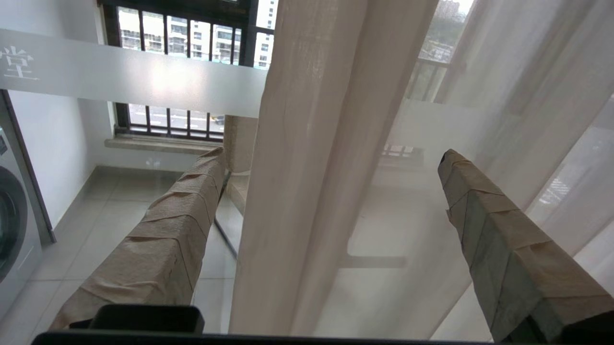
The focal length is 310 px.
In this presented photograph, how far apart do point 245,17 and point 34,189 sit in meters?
1.330

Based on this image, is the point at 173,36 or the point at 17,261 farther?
the point at 173,36

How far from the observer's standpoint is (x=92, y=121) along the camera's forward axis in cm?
169.6

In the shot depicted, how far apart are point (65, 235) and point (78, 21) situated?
1.058 metres

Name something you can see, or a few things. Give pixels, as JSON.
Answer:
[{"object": "white sheer", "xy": [307, 167]}]

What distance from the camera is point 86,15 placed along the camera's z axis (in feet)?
4.976

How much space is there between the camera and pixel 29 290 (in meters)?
1.296

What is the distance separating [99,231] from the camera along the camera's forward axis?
1589mm

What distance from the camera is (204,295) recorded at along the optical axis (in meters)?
1.485

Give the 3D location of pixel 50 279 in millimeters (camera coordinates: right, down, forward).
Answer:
(-1125, 471, 1353)

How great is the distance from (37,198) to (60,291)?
411 mm

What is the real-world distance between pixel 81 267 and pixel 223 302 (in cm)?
67.4

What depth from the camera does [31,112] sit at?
126.1 centimetres

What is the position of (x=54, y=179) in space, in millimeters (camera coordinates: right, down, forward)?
(-1201, 37, 1468)

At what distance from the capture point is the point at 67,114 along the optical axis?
1533mm

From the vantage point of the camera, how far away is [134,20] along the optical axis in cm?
167.4
